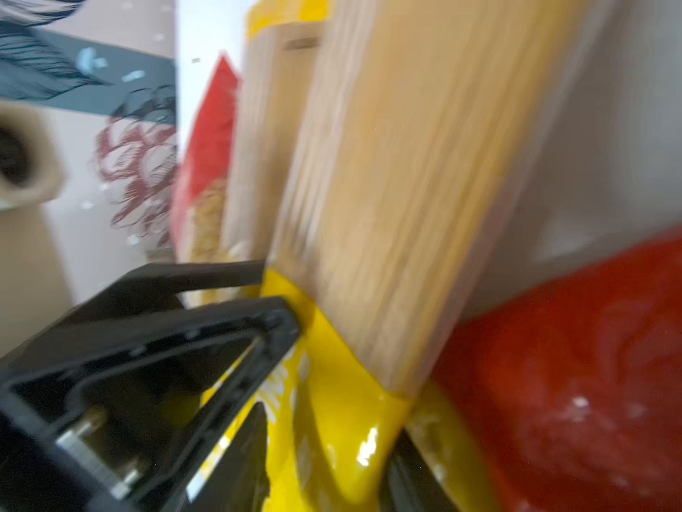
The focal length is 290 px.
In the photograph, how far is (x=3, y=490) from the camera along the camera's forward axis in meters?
0.077

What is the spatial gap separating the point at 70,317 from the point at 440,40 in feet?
0.469

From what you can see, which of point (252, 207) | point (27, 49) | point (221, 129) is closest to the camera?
point (252, 207)

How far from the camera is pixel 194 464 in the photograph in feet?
0.302

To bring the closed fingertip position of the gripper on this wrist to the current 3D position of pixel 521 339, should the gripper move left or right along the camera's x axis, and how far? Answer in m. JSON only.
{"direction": "right", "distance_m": 0.054}

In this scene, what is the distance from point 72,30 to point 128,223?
0.833 ft

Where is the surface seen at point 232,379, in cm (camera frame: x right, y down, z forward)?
(-3.7, 3.9, 9.5)

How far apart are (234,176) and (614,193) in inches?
6.05

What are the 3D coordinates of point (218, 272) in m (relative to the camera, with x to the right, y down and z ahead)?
(-0.055, 0.007, 0.126)

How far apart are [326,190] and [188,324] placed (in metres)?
0.059

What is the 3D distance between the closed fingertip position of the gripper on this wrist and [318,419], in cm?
1.1

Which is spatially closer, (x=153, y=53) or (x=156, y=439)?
(x=156, y=439)

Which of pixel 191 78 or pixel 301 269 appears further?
pixel 191 78

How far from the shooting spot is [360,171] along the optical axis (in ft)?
0.278

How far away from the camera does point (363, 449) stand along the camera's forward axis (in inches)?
2.88

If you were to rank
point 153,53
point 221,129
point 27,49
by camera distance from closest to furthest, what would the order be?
1. point 221,129
2. point 27,49
3. point 153,53

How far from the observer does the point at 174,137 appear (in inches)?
17.74

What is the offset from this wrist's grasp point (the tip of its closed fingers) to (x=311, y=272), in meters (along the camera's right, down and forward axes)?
(-0.002, -0.044, 0.004)

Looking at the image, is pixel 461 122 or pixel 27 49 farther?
pixel 27 49

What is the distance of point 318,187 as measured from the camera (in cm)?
9.9

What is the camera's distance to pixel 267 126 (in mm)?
136

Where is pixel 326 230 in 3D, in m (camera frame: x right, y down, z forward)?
(-0.005, -0.008, 0.094)

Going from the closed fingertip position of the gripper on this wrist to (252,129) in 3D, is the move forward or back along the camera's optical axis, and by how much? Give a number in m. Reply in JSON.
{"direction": "forward", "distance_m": 0.050}

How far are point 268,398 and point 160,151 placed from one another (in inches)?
19.07

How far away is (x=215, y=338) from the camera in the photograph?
0.089 m

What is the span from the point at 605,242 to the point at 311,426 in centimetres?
9.3

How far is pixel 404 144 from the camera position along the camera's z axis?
0.247 feet
